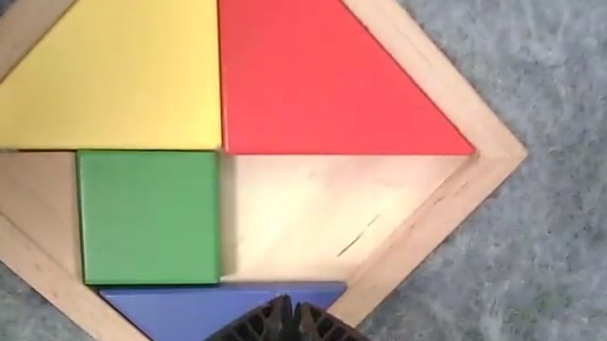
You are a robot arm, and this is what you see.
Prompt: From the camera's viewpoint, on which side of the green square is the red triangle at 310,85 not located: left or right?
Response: left

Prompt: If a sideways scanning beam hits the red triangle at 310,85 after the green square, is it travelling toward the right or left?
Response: right

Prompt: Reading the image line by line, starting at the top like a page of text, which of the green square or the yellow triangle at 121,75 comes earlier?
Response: the yellow triangle

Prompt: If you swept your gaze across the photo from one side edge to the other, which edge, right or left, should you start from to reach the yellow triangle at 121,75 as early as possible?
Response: left

